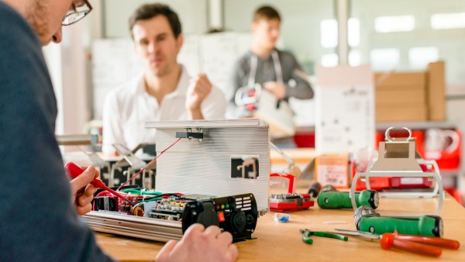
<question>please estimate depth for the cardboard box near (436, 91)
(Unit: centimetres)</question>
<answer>385.5 centimetres</answer>
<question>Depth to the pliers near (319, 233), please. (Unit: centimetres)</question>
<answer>133.9 centimetres</answer>
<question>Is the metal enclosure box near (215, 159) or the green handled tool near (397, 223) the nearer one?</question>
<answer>The green handled tool</answer>
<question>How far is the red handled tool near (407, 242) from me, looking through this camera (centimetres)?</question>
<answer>123.0 centimetres</answer>
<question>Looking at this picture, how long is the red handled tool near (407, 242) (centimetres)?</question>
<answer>18.1 centimetres</answer>
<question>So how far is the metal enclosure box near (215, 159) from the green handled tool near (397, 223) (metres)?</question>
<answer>0.366 metres</answer>
